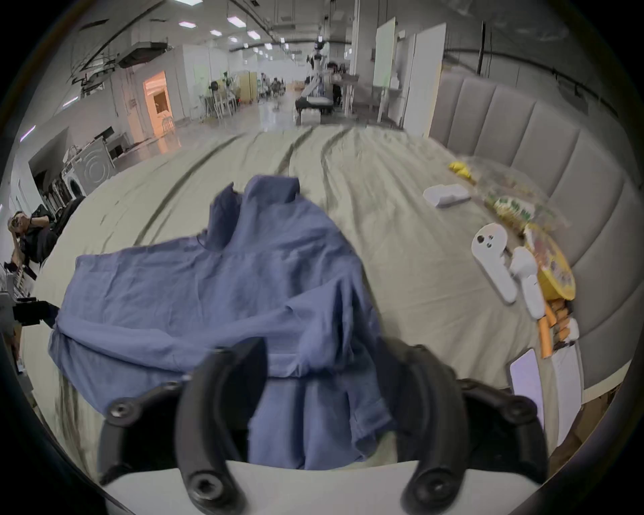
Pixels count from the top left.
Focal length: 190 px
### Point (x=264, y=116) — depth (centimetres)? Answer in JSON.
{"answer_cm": 326.6}

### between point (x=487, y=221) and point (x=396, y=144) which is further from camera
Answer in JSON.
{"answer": "point (x=396, y=144)"}

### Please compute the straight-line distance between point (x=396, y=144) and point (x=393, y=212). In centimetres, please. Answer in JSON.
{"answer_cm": 42.9}

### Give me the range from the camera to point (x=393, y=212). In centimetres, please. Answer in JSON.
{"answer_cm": 30.6}

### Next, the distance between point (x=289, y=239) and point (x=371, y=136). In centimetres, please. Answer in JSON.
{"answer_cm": 58.4}

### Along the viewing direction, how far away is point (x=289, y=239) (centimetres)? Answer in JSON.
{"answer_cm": 24.6}

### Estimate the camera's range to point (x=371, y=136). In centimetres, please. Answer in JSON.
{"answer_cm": 59.0}

